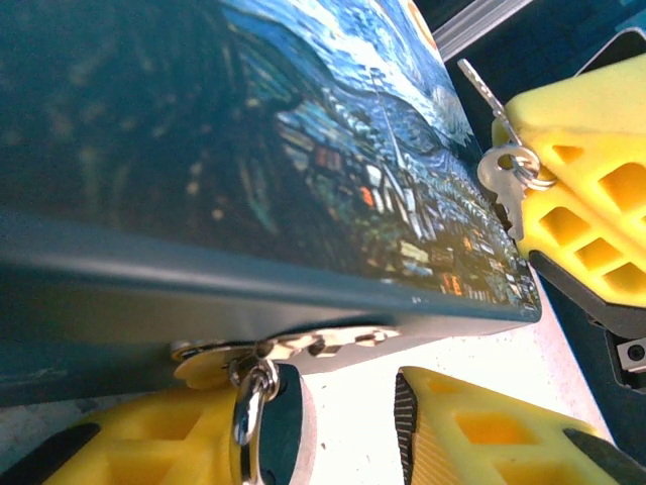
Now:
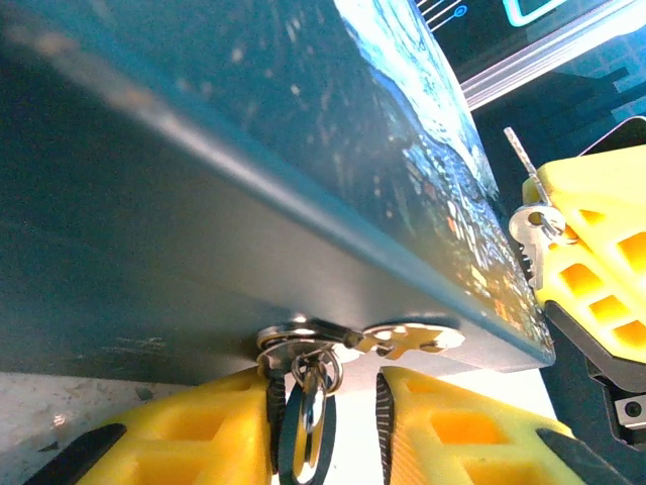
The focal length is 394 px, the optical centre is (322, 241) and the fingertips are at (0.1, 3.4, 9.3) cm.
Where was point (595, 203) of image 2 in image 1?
[570, 137]
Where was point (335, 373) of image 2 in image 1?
[270, 377]
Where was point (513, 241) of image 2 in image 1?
[485, 191]
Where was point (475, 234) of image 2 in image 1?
[418, 198]
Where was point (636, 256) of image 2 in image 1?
[622, 191]
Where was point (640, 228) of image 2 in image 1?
[624, 159]
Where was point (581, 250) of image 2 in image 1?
[561, 191]
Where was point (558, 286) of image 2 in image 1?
[541, 234]
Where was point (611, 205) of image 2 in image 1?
[589, 137]
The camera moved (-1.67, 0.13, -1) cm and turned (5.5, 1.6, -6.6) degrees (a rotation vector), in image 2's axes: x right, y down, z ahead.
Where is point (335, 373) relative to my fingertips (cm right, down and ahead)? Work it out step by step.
Same point in image 1: (270, 377)
Lens distortion: small
Corrected for the turn = (270, 377) rotated by (-5.5, -1.6, 6.6) degrees = (238, 414)
Parallax in x = 238 - 335 = -97 px
Pixels from centre = 238 - 322 = -84 px
Depth = (focal length * move right - pixels from centre * move ahead) / parallax = (394 * (-1.67) - (-84) * (-1)) / (-97) = (-657.98 - 84) / (-97) = -741.98 / (-97) = 7.6 cm
Right of the camera = (x - centre x) * depth / focal length = (335 - 322) * 7.6 / 394 = 0.3 cm
Down from the camera = (y - centre y) * depth / focal length = (373 - 241) * 7.6 / 394 = 2.5 cm
Offset = (right, down, depth) - fingertips = (0.3, 2.5, 7.6) - (0.1, 3.4, 9.3) = (0.2, -0.9, -1.7) cm
Between the fingers? maybe
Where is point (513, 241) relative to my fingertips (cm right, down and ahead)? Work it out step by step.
Same point in image 1: (485, 191)
Lens distortion: small
Corrected for the turn = (485, 191) rotated by (-5.5, -1.6, 6.6) degrees = (474, 247)
Parallax in x = 474 - 513 = -39 px
Pixels from centre = 474 - 322 = 152 px
Depth = (focal length * move right - pixels from centre * move ahead) / parallax = (394 * (-1.67) - 152 * (-1)) / (-39) = (-657.98 - (-152)) / (-39) = -505.98 / (-39) = 13.0 cm
Right of the camera = (x - centre x) * depth / focal length = (513 - 322) * 13.0 / 394 = 6.3 cm
Down from the camera = (y - centre y) * depth / focal length = (241 - 241) * 13.0 / 394 = 0.0 cm
Offset = (right, down, depth) - fingertips = (6.3, 0.0, 13.0) - (0.1, 3.4, 9.3) = (6.2, -3.4, 3.7) cm
Between the fingers? no
